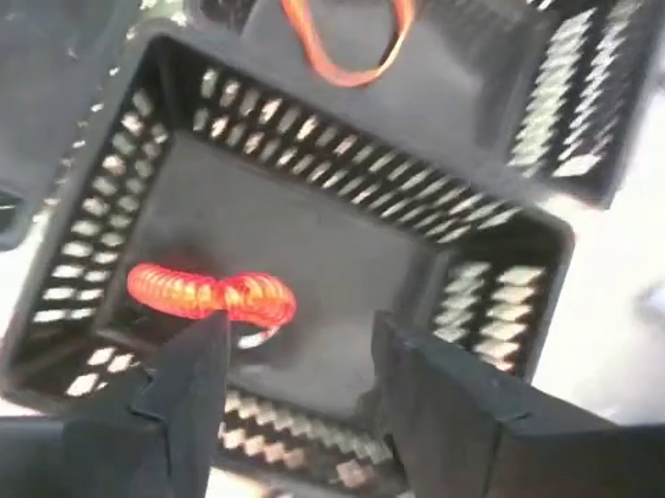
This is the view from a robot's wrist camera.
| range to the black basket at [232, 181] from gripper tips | 88 mm |
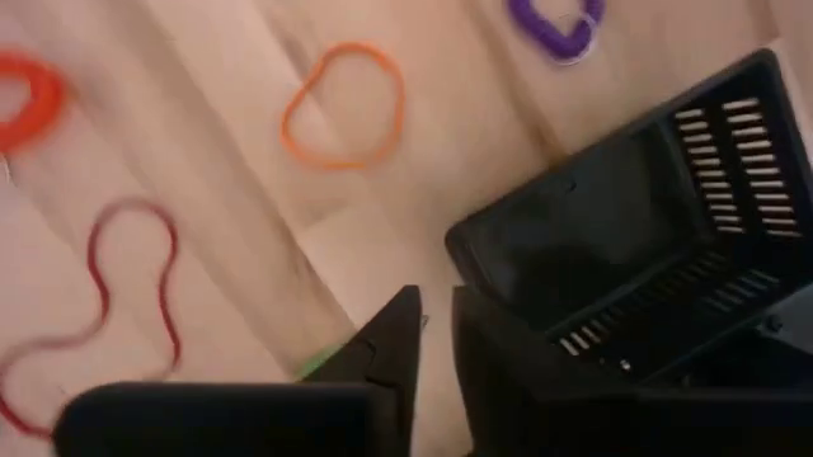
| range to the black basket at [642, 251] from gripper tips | 171 mm |
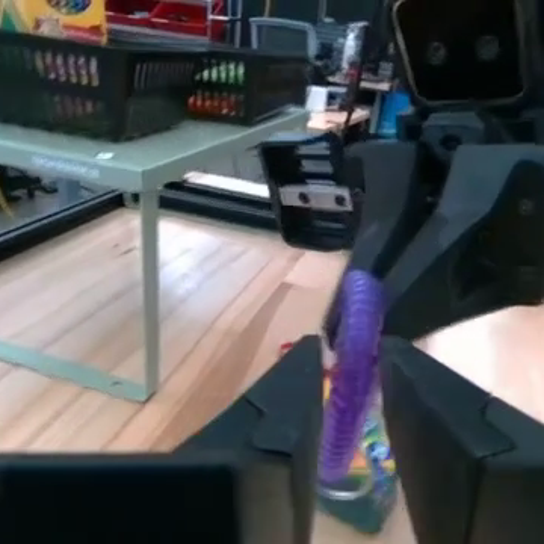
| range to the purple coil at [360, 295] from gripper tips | 25 mm |
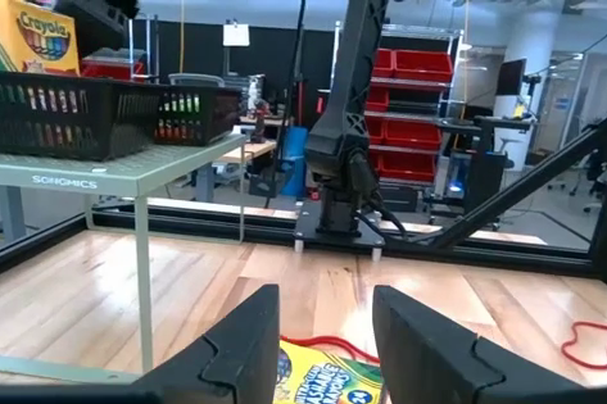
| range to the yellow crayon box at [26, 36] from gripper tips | 303 mm |
